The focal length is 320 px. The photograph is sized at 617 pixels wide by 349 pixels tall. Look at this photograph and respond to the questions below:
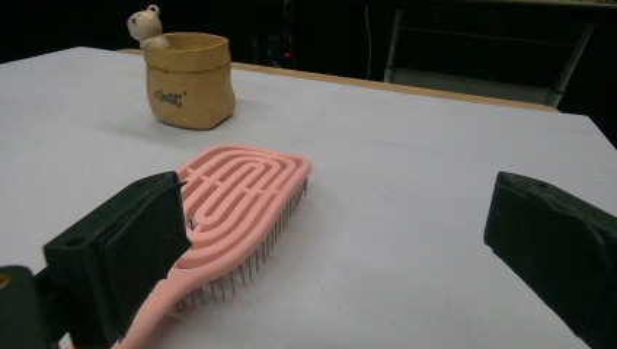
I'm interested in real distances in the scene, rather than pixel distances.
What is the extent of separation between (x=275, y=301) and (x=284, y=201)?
0.05 m

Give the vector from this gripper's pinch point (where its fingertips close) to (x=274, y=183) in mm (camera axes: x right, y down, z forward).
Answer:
(-27, -1, 63)

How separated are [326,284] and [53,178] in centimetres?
22.2

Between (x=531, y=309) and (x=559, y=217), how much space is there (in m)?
0.12

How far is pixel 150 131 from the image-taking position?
304 mm

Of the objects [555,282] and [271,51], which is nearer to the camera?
[555,282]

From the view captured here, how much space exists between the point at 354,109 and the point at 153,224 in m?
0.32

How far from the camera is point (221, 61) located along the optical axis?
11.43 inches

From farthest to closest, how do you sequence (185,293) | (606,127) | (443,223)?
1. (606,127)
2. (443,223)
3. (185,293)

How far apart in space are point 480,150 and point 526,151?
0.04 meters

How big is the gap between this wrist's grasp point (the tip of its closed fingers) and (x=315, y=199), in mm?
113

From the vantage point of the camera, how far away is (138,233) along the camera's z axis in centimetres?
6.7

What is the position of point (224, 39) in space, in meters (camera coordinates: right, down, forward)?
(-0.079, -0.128, 0.300)

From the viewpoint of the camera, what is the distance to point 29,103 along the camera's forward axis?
35.4cm

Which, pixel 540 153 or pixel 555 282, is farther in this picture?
pixel 540 153

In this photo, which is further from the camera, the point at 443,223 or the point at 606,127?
the point at 606,127

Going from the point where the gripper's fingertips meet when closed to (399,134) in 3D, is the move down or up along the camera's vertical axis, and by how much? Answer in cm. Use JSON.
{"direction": "up", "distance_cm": 4.6}

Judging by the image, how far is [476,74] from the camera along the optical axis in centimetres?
149.5

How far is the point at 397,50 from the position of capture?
1592mm

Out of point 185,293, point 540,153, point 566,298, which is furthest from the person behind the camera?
point 540,153

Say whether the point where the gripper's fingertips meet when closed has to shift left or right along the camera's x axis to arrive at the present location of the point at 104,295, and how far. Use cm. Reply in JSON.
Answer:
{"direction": "left", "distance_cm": 4.7}

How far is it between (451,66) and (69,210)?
5.466 ft

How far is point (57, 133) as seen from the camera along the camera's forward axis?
0.976 ft

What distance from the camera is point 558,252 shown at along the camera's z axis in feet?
0.23

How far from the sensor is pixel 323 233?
0.645 ft

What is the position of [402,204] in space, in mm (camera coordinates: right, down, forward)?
(66, 21, 222)

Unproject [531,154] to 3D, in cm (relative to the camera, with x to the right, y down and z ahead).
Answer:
(20.0, -1.8, 28.0)
